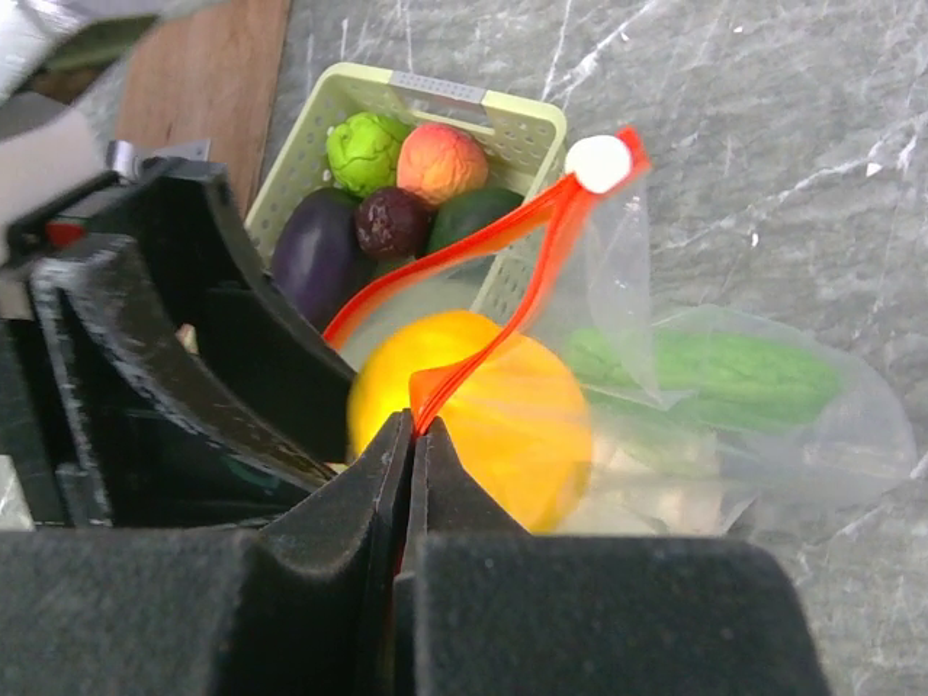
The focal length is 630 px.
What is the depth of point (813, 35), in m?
0.40
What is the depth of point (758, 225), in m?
0.39
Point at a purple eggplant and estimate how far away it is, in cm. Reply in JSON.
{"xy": [323, 269], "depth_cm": 45.1}
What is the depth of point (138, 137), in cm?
67.8
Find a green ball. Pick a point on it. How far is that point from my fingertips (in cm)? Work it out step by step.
Where the fingertips would meet: pixel (415, 425), depth ≈ 14.9 cm
Green ball: pixel (366, 138), depth ≈ 45.9 cm
Forward = object depth - fingertip depth = 45.9 - 14.9 = 31.0 cm
Right of the fingertips ≈ -4.8 cm
Down from the fingertips ≈ -17.0 cm
Distance = √(forward² + right² + down²) = √(31.0² + (-4.8)² + (-17.0)²) = 35.7 cm
